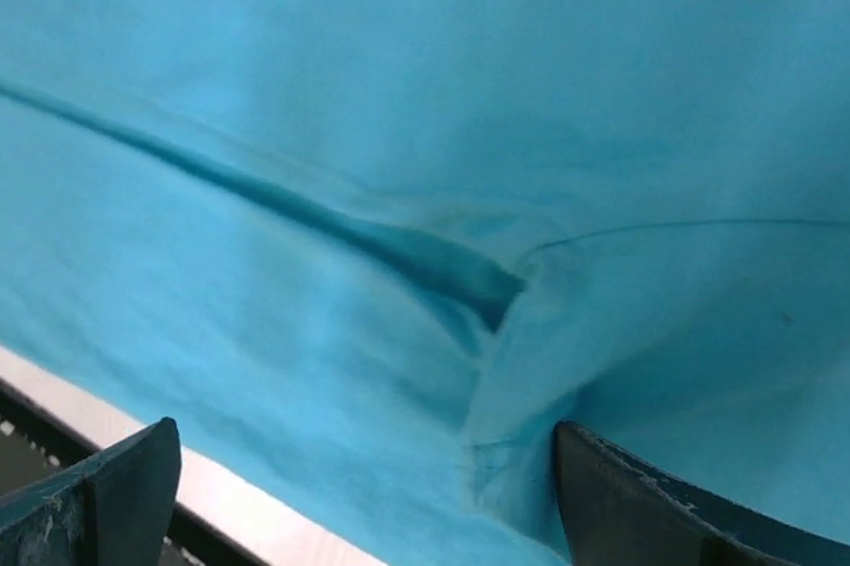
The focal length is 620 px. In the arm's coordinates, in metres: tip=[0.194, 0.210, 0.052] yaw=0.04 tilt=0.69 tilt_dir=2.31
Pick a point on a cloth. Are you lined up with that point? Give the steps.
Cloth: at (374, 230)
Spot straight below the gripper: (426, 381)
Offset right in the picture ≈ -0.016 m
Offset up in the picture ≈ 0.043 m
Picture right, in the arm's axes = (cos(yaw), sin(yaw)) = (cos(0.04), sin(0.04)) = (0.999, 0.040)
Picture up, in the arm's axes = (-sin(yaw), cos(yaw)) = (-0.040, 0.999)
Move = offset right × picture right + offset up × picture up = -0.016 × (0.999, 0.040) + 0.043 × (-0.040, 0.999) = (-0.018, 0.042) m
Target = tip + move = (0.194, 0.210) + (-0.018, 0.042) = (0.176, 0.252) m
Length of the move = √((-0.018)² + 0.042²) = 0.046 m
Lined up (within 0.02 m)? 0.046 ≥ 0.02, so no
